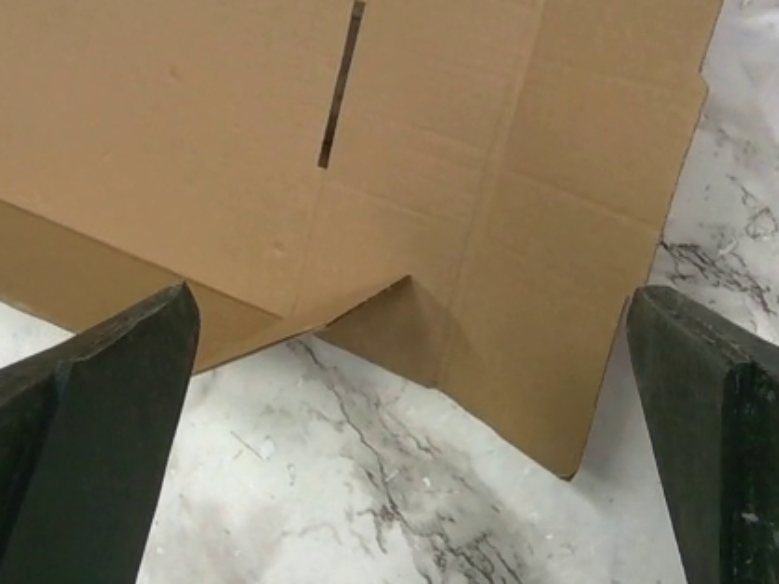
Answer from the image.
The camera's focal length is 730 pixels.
Prompt: Along the gripper's pointing direction, how far is the fingertip plane from the cardboard located at (248, 47), in millimeters? Roughly is fine.
Response: About 138 mm

Prompt: Is the tool tip left of the cardboard located at (248, 47)? True or false?
Response: False

